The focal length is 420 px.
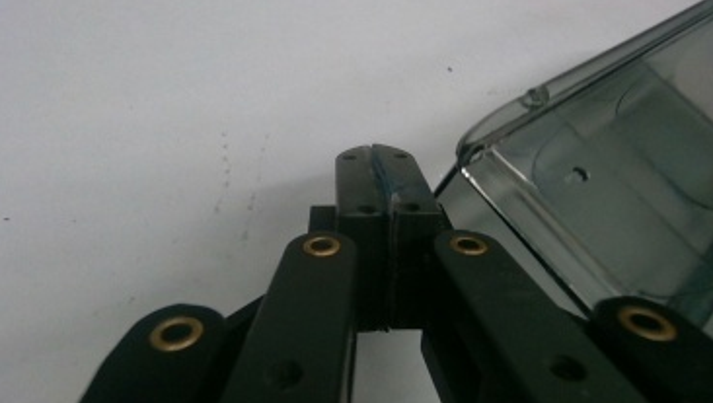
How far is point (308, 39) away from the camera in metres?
0.158

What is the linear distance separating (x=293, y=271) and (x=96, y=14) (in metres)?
0.126

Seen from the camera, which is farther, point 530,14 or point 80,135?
point 530,14

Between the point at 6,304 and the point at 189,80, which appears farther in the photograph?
the point at 189,80

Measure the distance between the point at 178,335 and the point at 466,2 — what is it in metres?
0.194

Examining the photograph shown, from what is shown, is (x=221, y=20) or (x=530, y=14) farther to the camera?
(x=530, y=14)

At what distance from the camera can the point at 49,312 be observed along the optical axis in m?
0.093

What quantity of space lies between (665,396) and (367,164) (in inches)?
2.83

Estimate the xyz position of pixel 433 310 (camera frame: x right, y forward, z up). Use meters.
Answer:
(0.014, 0.079, -0.020)

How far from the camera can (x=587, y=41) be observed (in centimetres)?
21.0

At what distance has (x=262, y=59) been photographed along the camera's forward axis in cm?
14.8

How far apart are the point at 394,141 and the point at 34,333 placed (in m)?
0.112

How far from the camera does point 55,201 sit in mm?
105

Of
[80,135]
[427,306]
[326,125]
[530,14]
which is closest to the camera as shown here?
[427,306]

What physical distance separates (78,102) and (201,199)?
4.7cm

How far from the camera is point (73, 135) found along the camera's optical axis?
115 mm

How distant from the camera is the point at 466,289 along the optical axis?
6.5cm

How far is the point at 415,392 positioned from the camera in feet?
0.348

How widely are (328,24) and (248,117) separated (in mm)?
58

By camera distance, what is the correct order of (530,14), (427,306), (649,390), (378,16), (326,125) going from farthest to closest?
(530,14) > (378,16) > (326,125) > (427,306) > (649,390)

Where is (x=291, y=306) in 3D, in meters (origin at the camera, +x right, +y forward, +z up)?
(-0.010, 0.061, -0.015)

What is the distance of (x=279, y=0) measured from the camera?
165 mm

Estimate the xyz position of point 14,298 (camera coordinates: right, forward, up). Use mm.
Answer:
(-77, 93, -22)
